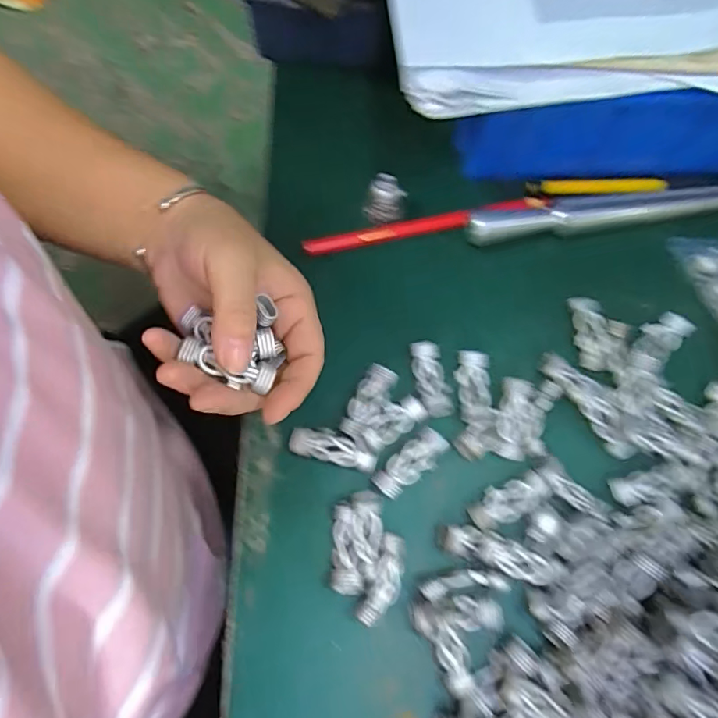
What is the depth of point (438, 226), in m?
0.32
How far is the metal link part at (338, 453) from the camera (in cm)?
28.4
